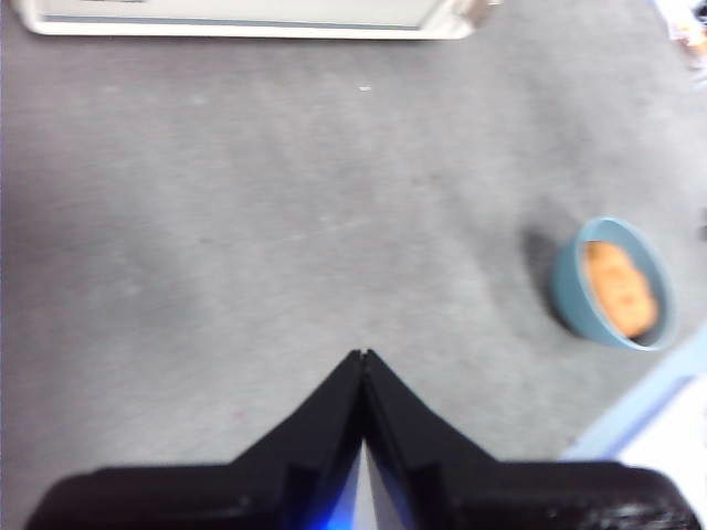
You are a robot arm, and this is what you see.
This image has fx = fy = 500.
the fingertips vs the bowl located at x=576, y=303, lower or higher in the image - Lower.
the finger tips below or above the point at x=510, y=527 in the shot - Above.
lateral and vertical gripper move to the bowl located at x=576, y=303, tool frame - 18 cm right, 11 cm down.
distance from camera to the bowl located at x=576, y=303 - 43 cm.
